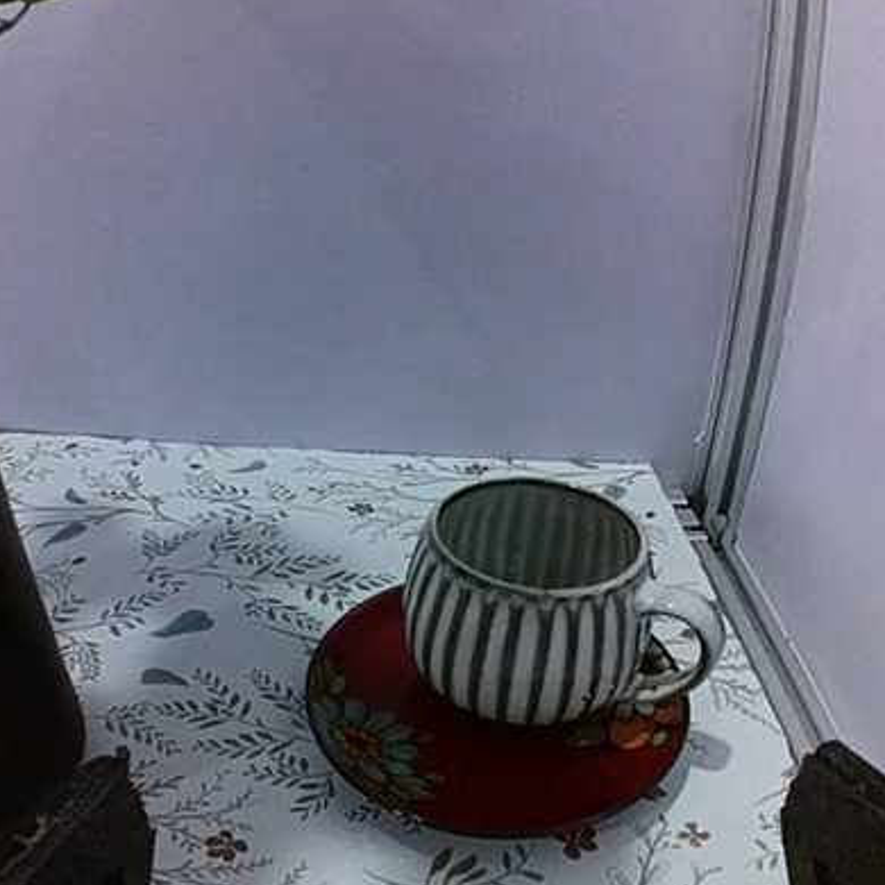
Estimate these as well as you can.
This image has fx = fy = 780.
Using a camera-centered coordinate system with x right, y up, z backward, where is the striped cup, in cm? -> (2.6, -6.4, -25.9)
